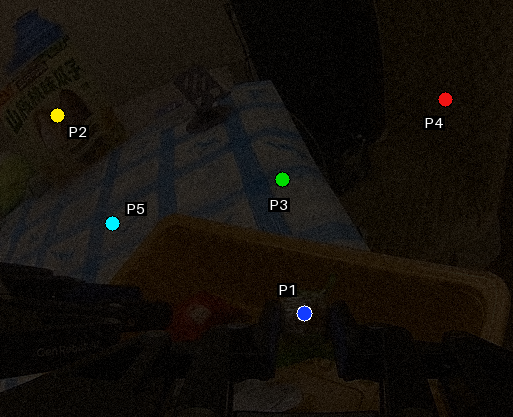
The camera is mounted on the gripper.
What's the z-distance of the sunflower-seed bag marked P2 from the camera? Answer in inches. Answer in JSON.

{"result_in": 24.5}

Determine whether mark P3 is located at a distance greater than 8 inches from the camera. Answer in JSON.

{"result": true}

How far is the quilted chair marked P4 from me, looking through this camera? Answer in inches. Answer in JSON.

{"result_in": 26.0}

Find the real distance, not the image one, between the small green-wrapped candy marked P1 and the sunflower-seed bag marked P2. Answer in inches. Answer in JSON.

{"result_in": 26.3}

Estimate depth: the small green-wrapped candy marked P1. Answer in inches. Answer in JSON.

{"result_in": 5.2}

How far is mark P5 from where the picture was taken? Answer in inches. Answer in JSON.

{"result_in": 19.4}

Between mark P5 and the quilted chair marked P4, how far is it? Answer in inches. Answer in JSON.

{"result_in": 25.5}

